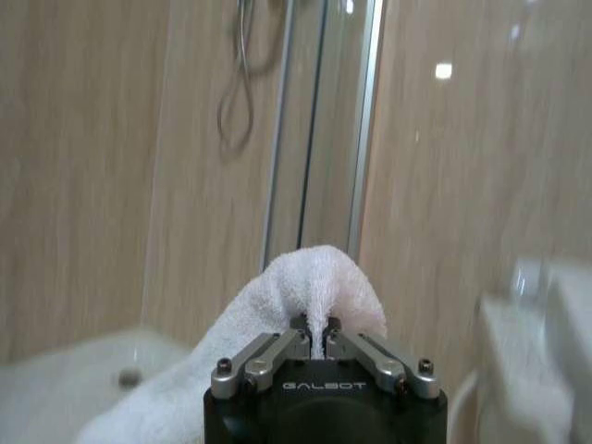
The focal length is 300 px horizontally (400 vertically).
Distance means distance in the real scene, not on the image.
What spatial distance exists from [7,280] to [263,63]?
670 mm

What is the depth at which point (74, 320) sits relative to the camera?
813mm

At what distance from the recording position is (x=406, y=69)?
661mm

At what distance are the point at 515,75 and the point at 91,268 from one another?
1.09 m

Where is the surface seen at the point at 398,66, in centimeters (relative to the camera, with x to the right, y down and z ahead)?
(21.6, -26.8, 66.2)

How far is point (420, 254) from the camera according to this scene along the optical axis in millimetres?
666

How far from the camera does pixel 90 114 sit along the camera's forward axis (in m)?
0.76

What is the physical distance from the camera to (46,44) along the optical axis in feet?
2.11

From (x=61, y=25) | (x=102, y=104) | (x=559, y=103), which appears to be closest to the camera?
(x=559, y=103)

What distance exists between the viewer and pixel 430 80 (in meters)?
0.65

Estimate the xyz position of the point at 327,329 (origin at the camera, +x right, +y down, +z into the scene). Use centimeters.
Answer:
(1.7, 4.8, 18.8)

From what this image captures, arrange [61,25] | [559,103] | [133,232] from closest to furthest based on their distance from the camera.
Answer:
1. [559,103]
2. [61,25]
3. [133,232]

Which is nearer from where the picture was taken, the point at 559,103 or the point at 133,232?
the point at 559,103

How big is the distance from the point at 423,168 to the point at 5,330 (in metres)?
0.97

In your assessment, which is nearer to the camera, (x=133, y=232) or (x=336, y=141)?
(x=336, y=141)

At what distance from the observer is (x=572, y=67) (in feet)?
1.84

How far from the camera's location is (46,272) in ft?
2.38

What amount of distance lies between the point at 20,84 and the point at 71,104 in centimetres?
11.2

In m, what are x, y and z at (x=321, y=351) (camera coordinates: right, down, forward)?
(0.013, 0.056, 0.182)

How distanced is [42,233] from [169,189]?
0.31 meters

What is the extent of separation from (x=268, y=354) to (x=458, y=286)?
60.9 centimetres

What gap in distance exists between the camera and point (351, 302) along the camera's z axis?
209mm

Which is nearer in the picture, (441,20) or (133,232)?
(441,20)
